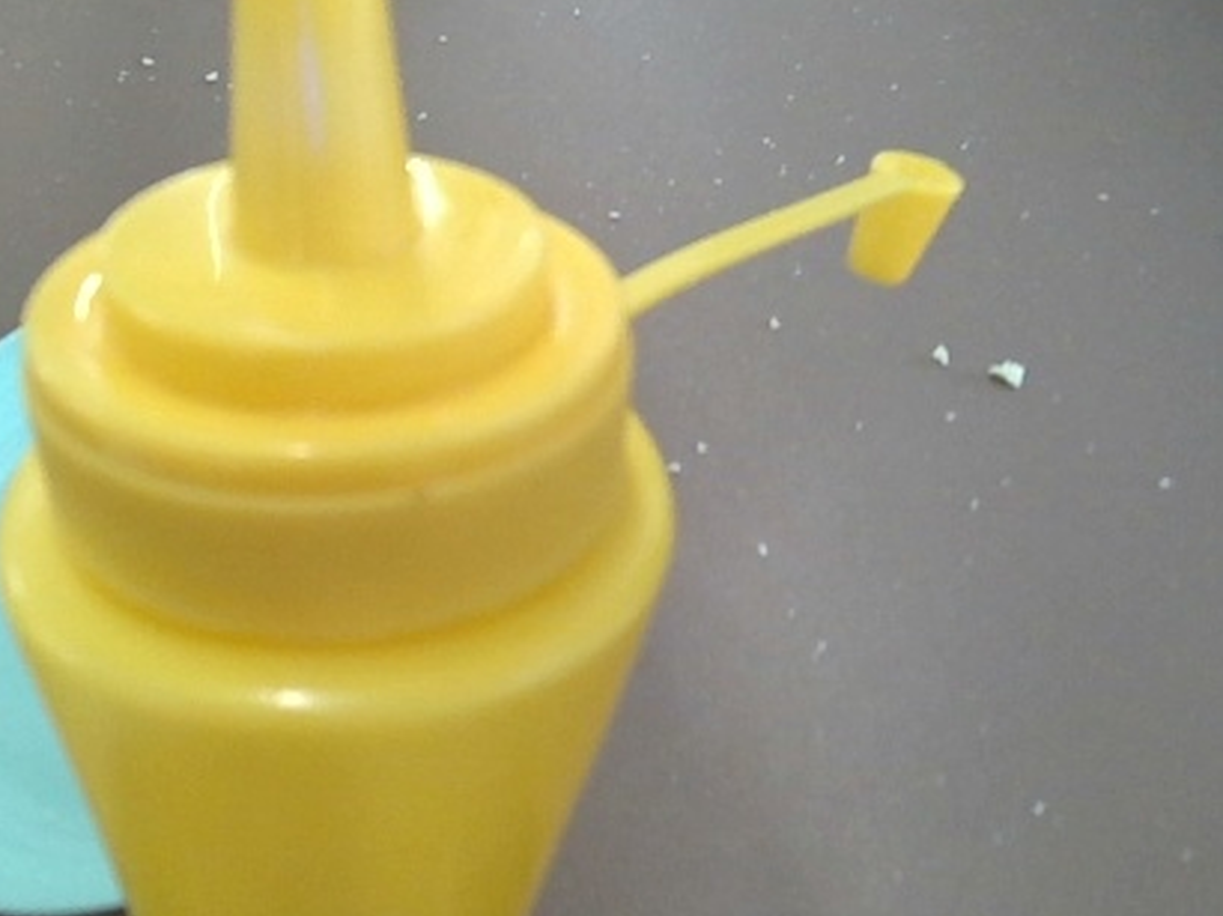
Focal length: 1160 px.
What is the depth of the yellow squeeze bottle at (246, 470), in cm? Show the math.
Real size: about 3.7 cm
Opposite edges: (28, 388), (645, 621)
Size in the image = sqrt((645 - 28)^2 + (621 - 388)^2) = 660 px
Depth = focal length * real size / size in the image = 1160 * 3.7 / 660 = 6.5 cm
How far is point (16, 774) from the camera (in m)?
0.30
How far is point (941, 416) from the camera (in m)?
0.30
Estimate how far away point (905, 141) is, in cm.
35.6
